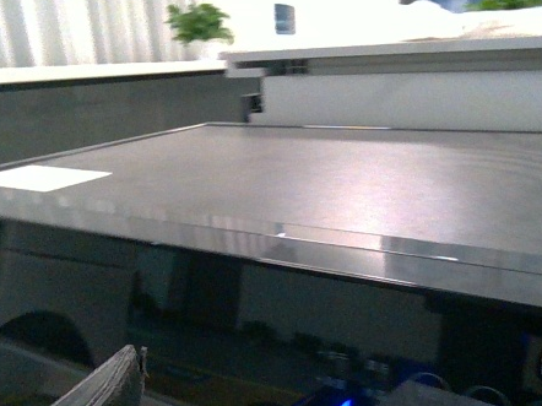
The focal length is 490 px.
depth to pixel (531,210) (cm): 31
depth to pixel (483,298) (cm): 19
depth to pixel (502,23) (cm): 69
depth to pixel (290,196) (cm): 38
